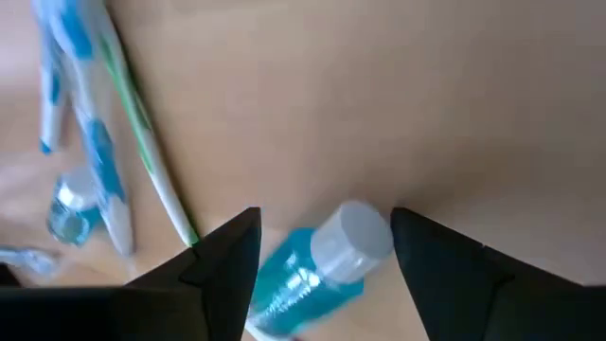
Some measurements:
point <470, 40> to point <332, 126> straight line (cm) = 4
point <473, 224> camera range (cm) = 10
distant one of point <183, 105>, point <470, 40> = point <183, 105>
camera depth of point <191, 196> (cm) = 15
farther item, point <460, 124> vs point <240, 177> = point <240, 177>
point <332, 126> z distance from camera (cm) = 10
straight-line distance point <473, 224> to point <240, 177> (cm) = 9
